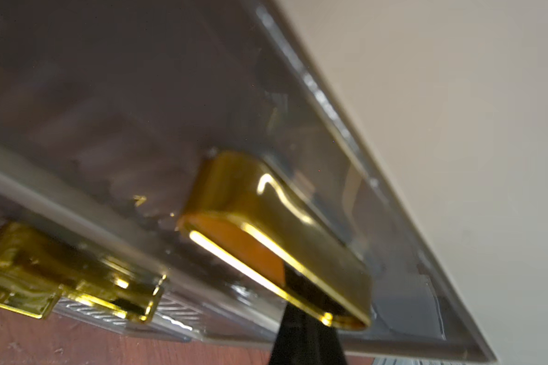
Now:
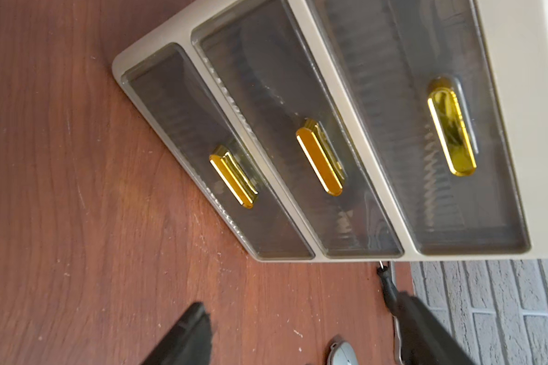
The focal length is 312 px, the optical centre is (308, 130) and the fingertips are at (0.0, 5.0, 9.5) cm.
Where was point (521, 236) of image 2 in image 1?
[480, 349]
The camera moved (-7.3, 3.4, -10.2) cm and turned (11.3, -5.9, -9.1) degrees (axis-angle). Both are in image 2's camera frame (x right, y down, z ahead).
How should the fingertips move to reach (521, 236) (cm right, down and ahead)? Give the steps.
In image 1: (480, 349)
Lens distortion: small
With the camera's turn undone = (480, 349) rotated by (-11.3, 5.9, 9.1) degrees = (512, 515)
Shift in y = 515 − 236 = 279 px
Pixels from centre = 515 − 130 = 385 px
Depth = (focal length × move down − pixels from centre × move ahead) / shift = (312 × 3.4 − 385 × (-10.2)) / 279 = (1060.8 − (-3927)) / 279 = 4987.8 / 279 = 17.9 cm
Right of the camera ≈ 12.3 cm
Down from the camera ≈ 5.7 cm
Offset = (right, down, depth) − fingertips = (12.3, 5.7, 17.9) − (0.0, 5.0, 9.5) = (12.3, 0.7, 8.4) cm
Between the fingers? no
